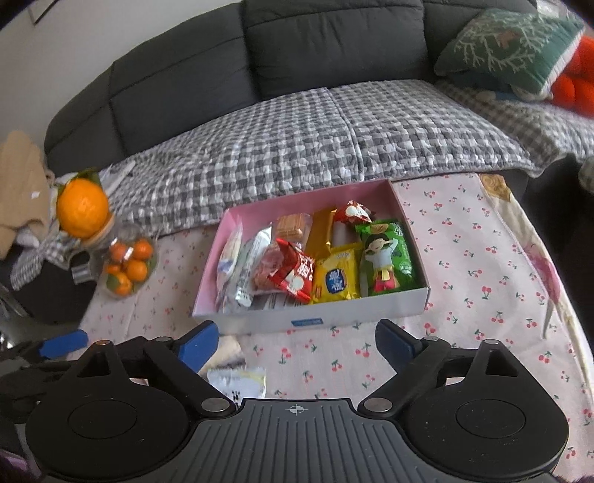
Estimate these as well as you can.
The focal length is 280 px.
The z-distance from the camera to the spot at (237, 22) is 66.7cm.
Measured from the camera, the spot at (107, 227) is 37.0cm away.
The distance between the lens and the spot at (462, 298) is 26.1cm.
Taking depth into account, the spot at (462, 298) and the spot at (237, 22) are 100.3cm apart.
In the depth comparison of the spot at (134, 109) and the spot at (437, 301), the closer one is the spot at (437, 301).
Taking depth into account, the spot at (359, 374) and the spot at (130, 141) are 106.0cm apart.
